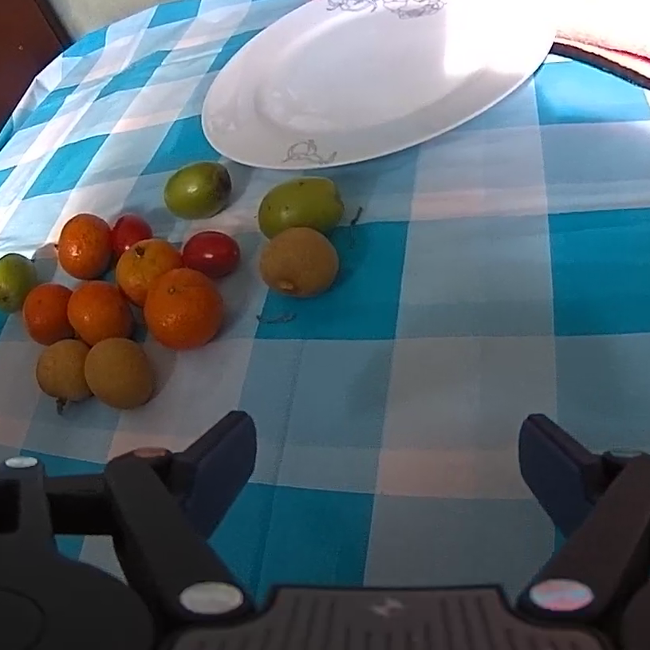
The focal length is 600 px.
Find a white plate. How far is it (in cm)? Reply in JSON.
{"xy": [386, 62], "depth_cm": 32.1}
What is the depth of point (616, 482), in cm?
8.0
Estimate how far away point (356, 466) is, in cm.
18.9
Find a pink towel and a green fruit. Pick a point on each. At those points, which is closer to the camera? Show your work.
Pink towel: pixel (616, 23), depth: about 26.5 cm
Green fruit: pixel (311, 203), depth: about 23.7 cm
Depths: 23.7 < 26.5
Closer: green fruit
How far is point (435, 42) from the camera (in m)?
0.319
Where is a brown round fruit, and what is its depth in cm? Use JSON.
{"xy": [120, 376], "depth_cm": 21.2}
